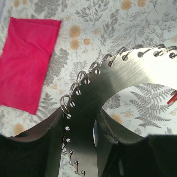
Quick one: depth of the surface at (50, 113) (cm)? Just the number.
43.3
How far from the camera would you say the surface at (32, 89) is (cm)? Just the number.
44.3
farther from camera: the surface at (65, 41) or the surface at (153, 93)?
surface at (65, 41)
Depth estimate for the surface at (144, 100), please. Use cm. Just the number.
35.7
